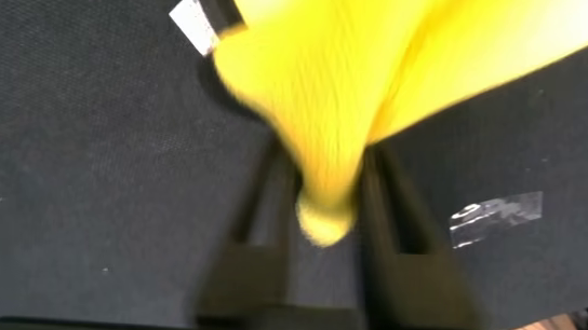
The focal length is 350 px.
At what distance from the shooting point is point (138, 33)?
0.152m

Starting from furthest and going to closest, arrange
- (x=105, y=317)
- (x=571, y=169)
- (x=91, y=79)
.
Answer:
(x=105, y=317), (x=571, y=169), (x=91, y=79)

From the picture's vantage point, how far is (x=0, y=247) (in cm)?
20.4

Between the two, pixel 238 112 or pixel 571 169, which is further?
pixel 571 169

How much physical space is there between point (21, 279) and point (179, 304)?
0.101 metres

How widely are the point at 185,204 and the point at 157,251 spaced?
0.140 feet

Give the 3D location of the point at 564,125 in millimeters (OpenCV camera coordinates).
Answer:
(153, -22, 197)

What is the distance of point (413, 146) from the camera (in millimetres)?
196

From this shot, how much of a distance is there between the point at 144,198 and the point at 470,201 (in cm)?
19.8

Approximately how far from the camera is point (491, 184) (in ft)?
0.707

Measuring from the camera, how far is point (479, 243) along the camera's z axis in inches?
9.49

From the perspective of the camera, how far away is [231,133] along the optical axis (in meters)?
0.181

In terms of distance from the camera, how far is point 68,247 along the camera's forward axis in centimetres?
20.8

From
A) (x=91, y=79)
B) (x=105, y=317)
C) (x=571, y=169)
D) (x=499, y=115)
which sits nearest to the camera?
(x=91, y=79)

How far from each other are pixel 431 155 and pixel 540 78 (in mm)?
66

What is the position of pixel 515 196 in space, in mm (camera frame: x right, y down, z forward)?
(141, 20, 222)

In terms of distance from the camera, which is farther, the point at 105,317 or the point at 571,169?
the point at 105,317

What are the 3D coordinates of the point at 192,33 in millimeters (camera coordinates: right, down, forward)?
(-45, -58, 154)

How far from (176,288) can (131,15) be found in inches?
6.83

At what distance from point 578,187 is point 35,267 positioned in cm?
34.8

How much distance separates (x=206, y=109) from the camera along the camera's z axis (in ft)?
0.567

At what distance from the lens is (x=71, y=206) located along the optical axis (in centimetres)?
19.4

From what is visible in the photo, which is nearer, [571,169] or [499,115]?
[499,115]
